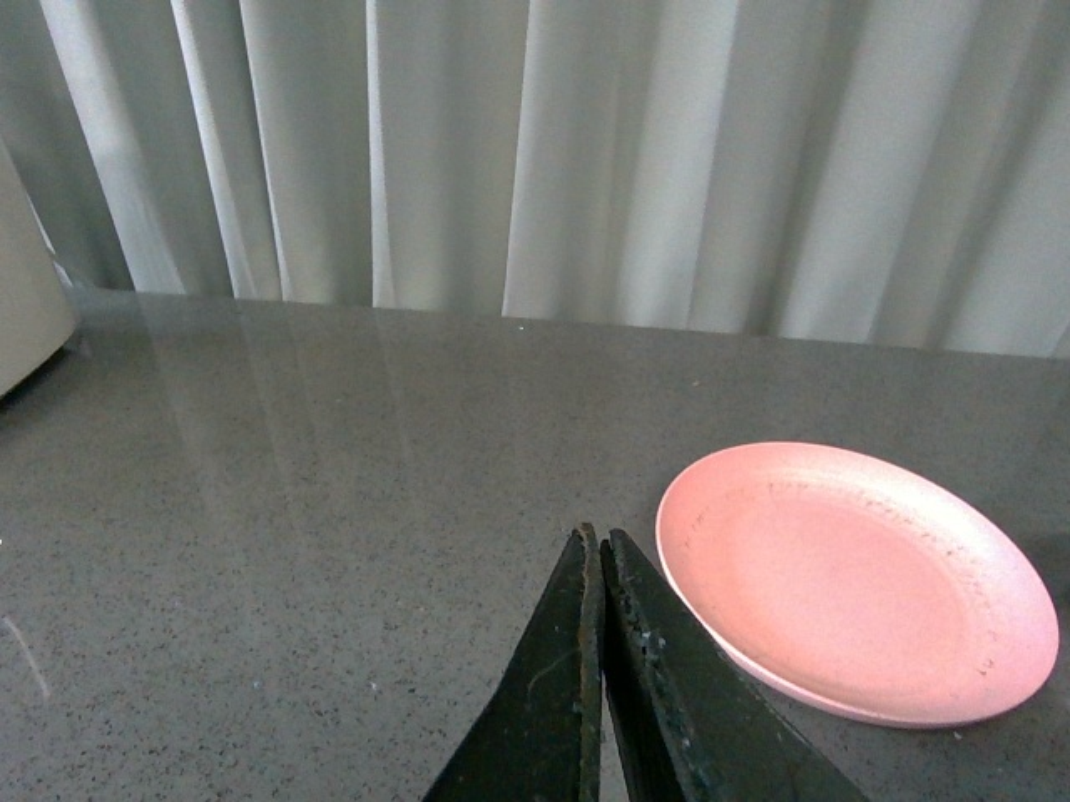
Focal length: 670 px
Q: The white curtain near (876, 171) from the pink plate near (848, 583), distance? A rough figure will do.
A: Roughly 16 inches
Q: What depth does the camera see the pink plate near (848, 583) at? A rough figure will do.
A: Roughly 16 inches
